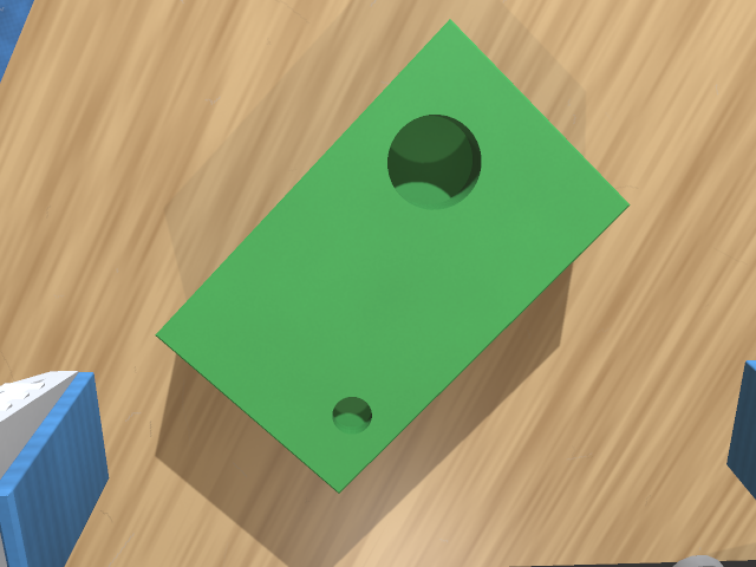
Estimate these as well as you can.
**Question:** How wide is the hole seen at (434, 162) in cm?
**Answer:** 2.2 centimetres.

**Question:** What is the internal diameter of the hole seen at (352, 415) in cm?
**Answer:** 1.0 centimetres.

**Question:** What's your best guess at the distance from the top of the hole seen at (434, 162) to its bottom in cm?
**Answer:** 1.4 centimetres.

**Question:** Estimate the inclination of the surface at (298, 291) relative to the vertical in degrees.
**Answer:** 90 deg.

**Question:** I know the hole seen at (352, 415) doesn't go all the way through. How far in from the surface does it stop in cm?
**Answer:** 0.5 centimetres.

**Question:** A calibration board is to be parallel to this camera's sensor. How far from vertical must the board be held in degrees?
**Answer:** 78 deg.

